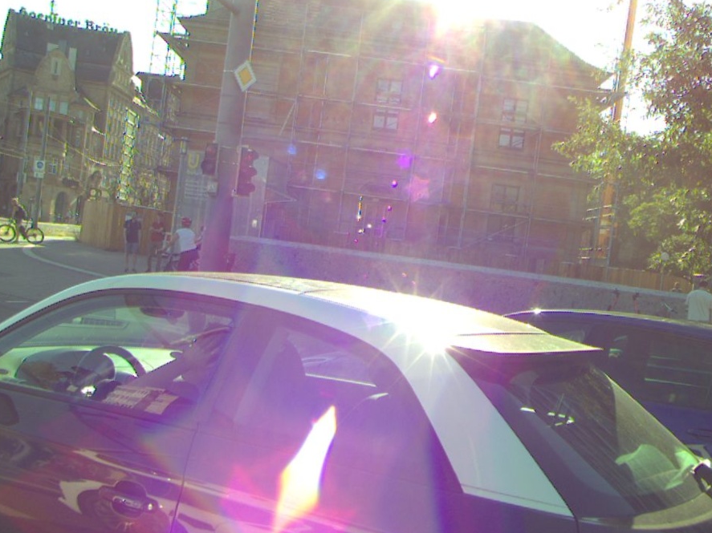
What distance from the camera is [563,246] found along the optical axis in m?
38.0

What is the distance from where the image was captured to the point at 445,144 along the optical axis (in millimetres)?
37229

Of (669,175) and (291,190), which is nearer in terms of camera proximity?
(669,175)

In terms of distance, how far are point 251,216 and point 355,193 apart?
8.18 metres

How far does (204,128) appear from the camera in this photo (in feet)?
125

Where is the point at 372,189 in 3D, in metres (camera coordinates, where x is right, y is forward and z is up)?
(0.93, 43.54, 4.07)

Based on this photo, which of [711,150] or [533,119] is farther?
[533,119]

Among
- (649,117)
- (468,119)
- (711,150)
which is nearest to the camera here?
(711,150)

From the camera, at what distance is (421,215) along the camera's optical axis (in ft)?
123

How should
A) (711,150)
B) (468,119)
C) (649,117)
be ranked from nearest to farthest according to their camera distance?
(711,150), (649,117), (468,119)

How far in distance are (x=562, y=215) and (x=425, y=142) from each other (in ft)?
24.4

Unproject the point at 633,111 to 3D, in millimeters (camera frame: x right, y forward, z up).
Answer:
(3485, 9858, 1862)

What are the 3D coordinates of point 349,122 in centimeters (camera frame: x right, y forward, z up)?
(-25, 3741, 655)

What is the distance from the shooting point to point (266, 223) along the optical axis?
30536mm

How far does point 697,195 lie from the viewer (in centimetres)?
1022

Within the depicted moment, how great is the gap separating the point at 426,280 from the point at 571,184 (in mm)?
19782

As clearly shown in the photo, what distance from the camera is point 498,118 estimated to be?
125 ft

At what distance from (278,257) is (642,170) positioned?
12811 millimetres

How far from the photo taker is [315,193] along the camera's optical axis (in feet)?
123

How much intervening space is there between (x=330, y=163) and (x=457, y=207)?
20.8 feet

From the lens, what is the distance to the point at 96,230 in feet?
119

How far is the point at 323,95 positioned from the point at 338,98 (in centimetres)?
113

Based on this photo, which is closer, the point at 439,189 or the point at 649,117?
the point at 649,117
